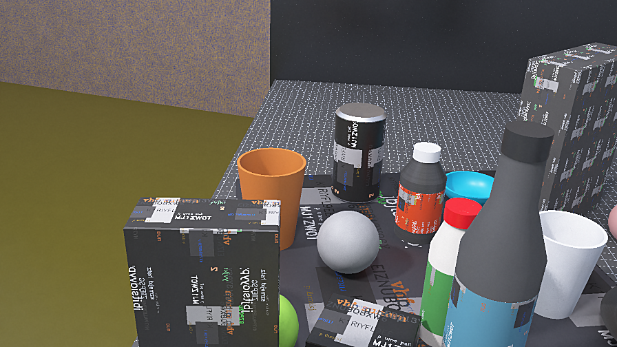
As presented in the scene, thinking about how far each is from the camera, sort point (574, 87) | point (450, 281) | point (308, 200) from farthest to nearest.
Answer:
point (308, 200), point (574, 87), point (450, 281)

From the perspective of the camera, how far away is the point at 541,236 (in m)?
0.374

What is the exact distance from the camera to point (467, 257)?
0.384m

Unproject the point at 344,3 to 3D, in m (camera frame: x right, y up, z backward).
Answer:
(0.076, 0.359, -1.162)

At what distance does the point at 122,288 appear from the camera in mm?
1725

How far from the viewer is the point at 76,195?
2.253 m

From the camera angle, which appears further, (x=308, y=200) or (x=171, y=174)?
(x=171, y=174)

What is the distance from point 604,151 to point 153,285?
1.934ft

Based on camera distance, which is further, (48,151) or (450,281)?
(48,151)

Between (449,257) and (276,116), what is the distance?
62.6 centimetres

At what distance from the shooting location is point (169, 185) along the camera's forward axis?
2.361 meters

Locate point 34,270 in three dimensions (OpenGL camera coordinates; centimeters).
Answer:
(-89.4, -31.5, -179.7)

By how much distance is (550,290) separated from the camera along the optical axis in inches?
20.60

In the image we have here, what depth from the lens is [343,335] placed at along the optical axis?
0.465 m

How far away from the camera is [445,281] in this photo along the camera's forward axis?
1.528 ft

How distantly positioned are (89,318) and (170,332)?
138.6cm

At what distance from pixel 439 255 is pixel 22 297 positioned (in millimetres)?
1588
